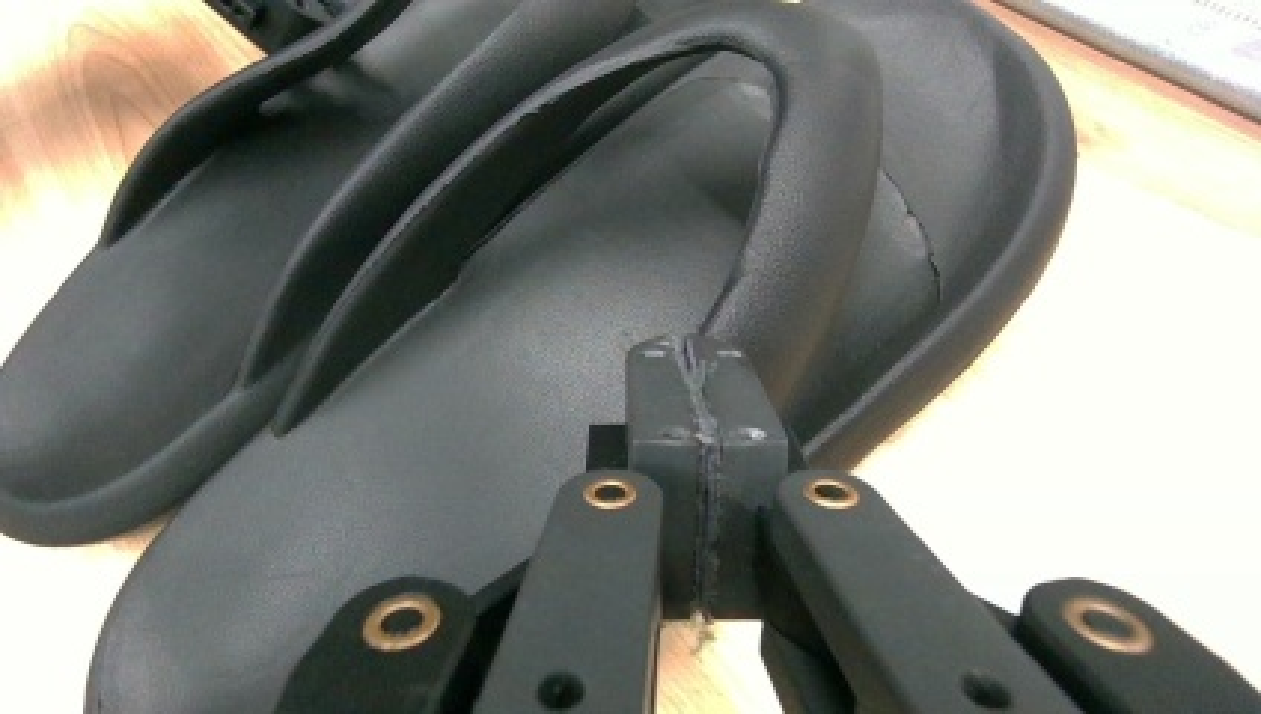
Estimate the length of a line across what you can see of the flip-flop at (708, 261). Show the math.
Actual span ≈ 24.2 cm
Endpoints: (221, 470), (1063, 110)
Apparent span = √((1063 − 221)² + (470 − 110)²) = 916 px
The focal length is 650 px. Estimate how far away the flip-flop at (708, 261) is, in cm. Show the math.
Distance from the camera = focal length × actual span ÷ apparent span = 650 × 24.2 ÷ 916 = 17.2 cm
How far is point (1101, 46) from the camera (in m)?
0.193
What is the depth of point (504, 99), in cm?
16.4
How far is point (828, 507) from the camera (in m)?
0.069
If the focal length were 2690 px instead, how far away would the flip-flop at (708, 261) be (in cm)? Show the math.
Distance from the camera = focal length × actual span ÷ apparent span = 2690 × 24.2 ÷ 916 = 71.1 cm
